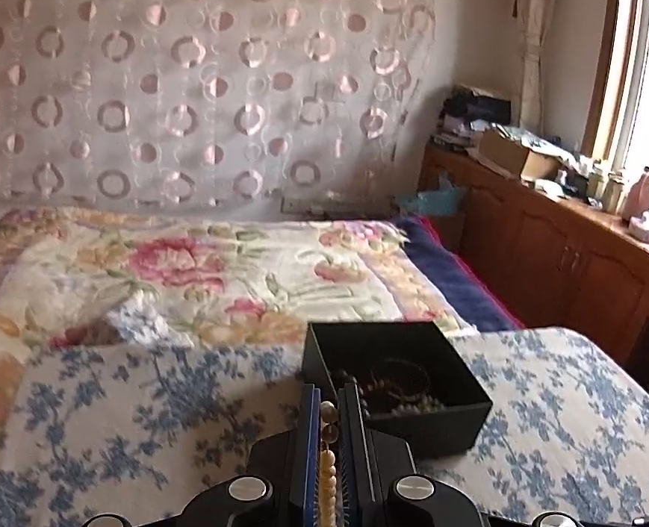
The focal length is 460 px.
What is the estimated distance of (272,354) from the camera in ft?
1.47

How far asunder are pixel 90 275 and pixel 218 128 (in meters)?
1.18

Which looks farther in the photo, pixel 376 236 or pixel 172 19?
pixel 172 19

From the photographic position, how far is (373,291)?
4.014ft

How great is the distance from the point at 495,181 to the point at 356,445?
201.9 centimetres

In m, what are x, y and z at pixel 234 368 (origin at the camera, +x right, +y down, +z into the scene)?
(-0.084, 0.098, 0.419)

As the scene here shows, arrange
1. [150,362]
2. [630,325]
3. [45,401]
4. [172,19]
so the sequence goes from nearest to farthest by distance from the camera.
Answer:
[45,401] < [150,362] < [630,325] < [172,19]

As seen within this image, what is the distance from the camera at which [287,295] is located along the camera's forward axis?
44.89 inches

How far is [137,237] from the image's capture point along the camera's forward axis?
1309 millimetres

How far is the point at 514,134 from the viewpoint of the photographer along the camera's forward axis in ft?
6.21

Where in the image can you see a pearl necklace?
(328, 486)

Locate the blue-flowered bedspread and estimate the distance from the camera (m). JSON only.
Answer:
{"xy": [122, 434], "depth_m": 0.320}

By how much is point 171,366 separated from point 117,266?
2.798 feet

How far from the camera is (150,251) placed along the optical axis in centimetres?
124.7

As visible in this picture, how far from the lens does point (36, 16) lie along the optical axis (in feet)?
4.97

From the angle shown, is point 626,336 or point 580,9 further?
point 580,9

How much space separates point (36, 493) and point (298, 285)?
3.217 feet

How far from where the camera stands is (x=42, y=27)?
5.080 feet

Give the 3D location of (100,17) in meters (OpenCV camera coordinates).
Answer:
(-0.978, -1.087, 1.631)
